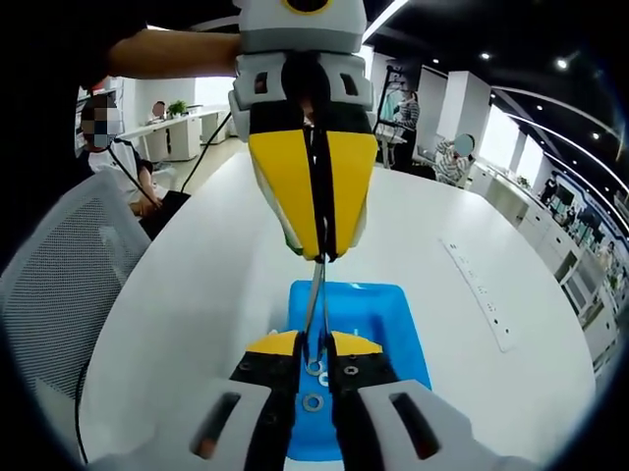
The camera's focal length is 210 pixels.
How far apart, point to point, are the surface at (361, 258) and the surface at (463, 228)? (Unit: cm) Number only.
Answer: 37.8
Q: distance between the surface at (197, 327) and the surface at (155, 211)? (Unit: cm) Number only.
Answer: 71.1
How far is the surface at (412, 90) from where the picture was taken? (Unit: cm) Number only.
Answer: 127.9
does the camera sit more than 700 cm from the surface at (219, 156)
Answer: No.
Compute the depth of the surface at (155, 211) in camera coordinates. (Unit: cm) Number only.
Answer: 64.6
